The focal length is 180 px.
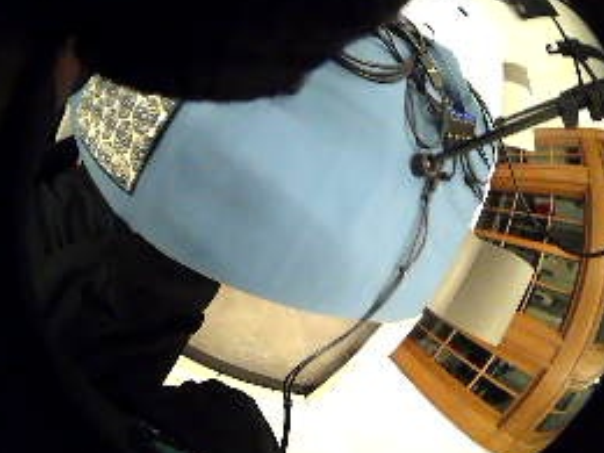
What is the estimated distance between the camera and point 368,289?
24.6 centimetres

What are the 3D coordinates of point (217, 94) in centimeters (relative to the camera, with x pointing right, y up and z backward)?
(-9.2, 13.2, -14.7)

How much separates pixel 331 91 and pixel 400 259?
0.259 meters

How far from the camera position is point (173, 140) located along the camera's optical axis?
0.529ft

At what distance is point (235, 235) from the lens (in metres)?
0.196

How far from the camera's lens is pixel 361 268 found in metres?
0.234

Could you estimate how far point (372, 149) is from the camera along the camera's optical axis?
0.682ft

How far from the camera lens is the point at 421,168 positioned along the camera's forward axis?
0.678 feet

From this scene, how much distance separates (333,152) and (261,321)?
114.0 cm

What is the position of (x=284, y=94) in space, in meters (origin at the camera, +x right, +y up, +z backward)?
(-0.025, 0.150, -0.175)

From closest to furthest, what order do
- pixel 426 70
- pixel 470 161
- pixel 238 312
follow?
pixel 426 70
pixel 470 161
pixel 238 312

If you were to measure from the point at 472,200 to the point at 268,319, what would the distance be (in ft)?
3.858

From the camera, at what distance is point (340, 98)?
0.618ft

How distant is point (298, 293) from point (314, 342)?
4.038 ft

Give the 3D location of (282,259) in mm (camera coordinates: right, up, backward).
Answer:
(-24, -38, -210)

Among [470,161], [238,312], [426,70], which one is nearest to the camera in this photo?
[426,70]

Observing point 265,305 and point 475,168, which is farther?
point 265,305

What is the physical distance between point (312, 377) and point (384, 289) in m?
1.667

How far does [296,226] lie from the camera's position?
0.674 ft

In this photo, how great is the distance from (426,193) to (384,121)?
12.7 cm

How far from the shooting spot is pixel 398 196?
0.228m

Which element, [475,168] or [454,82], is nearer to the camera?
[454,82]

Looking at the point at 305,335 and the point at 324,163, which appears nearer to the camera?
the point at 324,163
